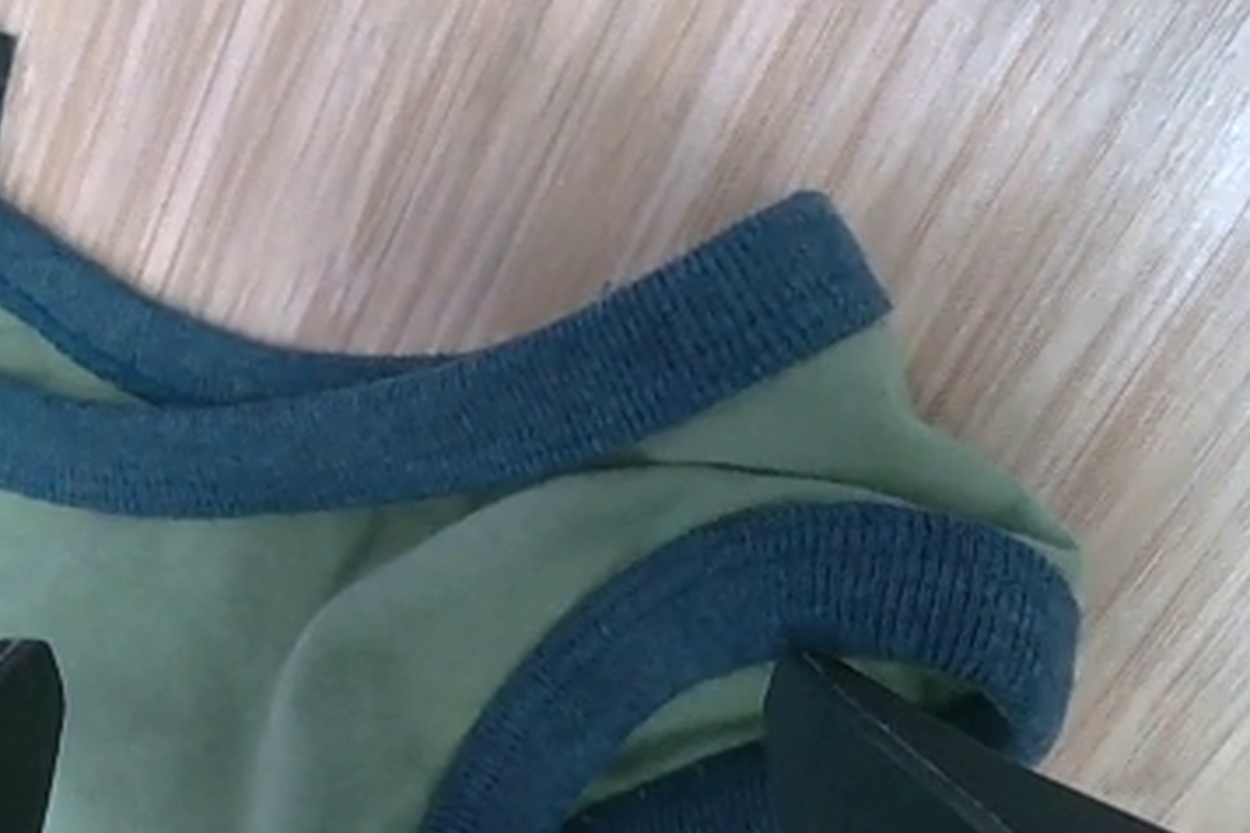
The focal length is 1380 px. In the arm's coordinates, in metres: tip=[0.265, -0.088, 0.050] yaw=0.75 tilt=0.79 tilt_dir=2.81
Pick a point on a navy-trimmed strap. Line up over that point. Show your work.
Navy-trimmed strap: at (512, 414)
Where the gripper would land: (503, 621)
Error right in the picture ≈ 0.000 m
Error up in the picture ≈ 0.027 m
Picture right, in the arm's axes = (cos(yaw), sin(yaw)) = (cos(0.75), sin(0.75)) = (0.732, 0.682)
Picture up, in the arm's axes = (-sin(yaw), cos(yaw)) = (-0.682, 0.732)
Move = error right · picture right + error up · picture up = 0.000 · (0.732, 0.682) + 0.027 · (-0.682, 0.732) = (-0.018, 0.020) m
New position = tip + move = (0.265, -0.088) + (-0.018, 0.020) = (0.247, -0.068) m
Distance to move = √((-0.018)² + 0.020²) = 0.027 m
Lined up already (within 0.02 m)? 0.027 ≥ 0.02, so no
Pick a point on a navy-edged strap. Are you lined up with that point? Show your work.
Navy-edged strap: at (887, 582)
Where the gripper would land: (503, 621)
Error right in the picture ≈ 0.047 m
Error up in the picture ≈ 0.011 m
Picture right, in the arm's axes = (cos(yaw), sin(yaw)) = (cos(0.75), sin(0.75)) = (0.732, 0.682)
Picture up, in the arm's axes = (-sin(yaw), cos(yaw)) = (-0.682, 0.732)
Move = error right · picture right + error up · picture up = 0.047 · (0.732, 0.682) + 0.011 · (-0.682, 0.732) = (0.027, 0.040) m
New position = tip + move = (0.265, -0.088) + (0.027, 0.040) = (0.292, -0.048) m
Distance to move = √(0.027² + 0.040²) = 0.048 m
Lined up (within 0.02 m)? 0.048 ≥ 0.02, so no
